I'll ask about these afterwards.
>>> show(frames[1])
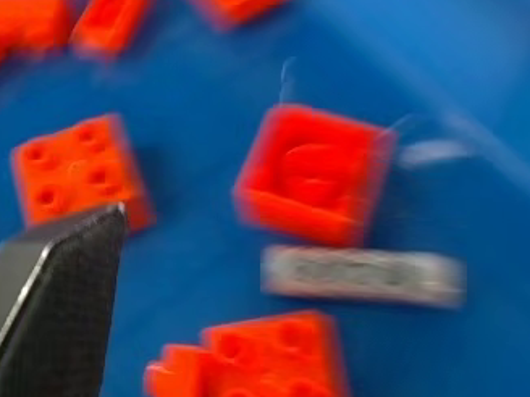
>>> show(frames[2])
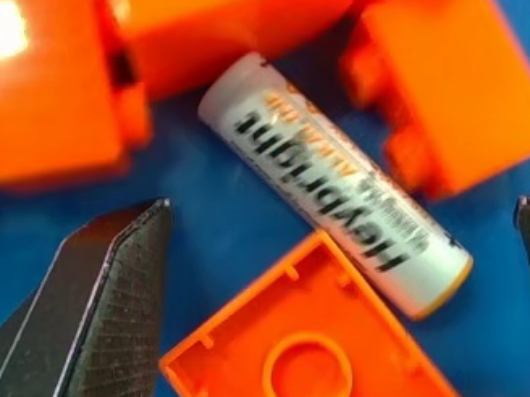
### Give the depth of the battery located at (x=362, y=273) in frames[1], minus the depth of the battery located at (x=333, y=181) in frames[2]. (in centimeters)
5.5 cm

